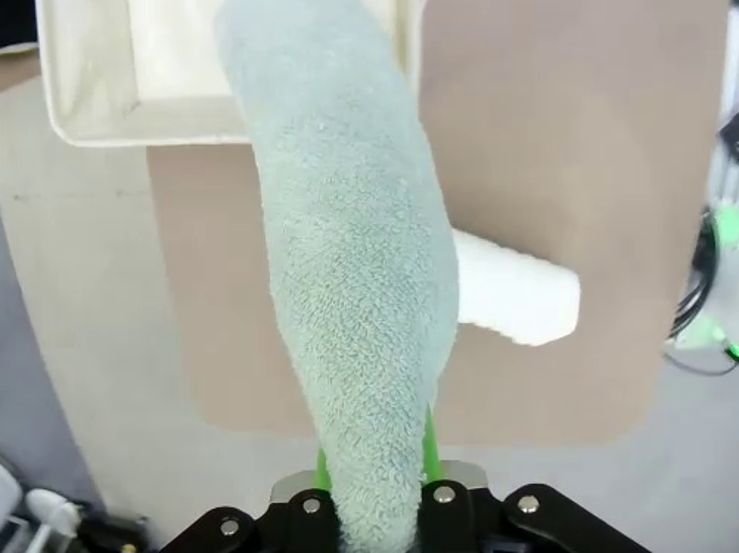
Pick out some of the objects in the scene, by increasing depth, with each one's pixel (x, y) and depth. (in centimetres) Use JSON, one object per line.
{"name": "white rolled towel", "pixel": [527, 300], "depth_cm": 46.9}
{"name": "black coiled cable", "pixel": [705, 255], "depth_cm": 60.7}

